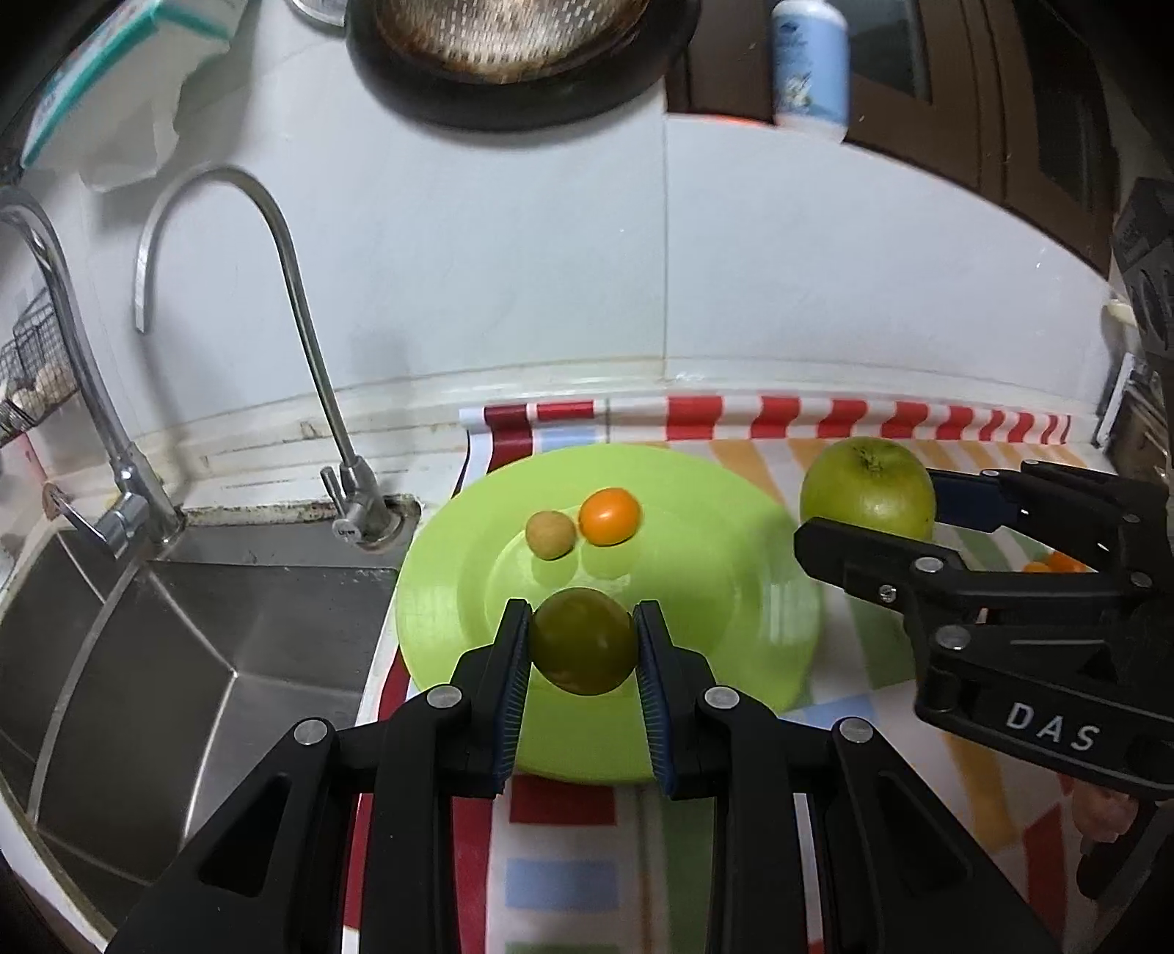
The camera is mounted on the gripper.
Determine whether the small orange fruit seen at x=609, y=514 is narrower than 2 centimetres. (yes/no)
no
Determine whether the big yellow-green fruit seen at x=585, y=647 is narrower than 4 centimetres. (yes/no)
yes
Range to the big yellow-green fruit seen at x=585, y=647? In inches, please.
4.0 inches
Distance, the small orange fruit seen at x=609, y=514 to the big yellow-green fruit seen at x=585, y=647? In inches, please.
5.9 inches
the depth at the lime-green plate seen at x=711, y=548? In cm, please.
25.3 centimetres
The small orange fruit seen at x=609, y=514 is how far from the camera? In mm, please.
248 millimetres
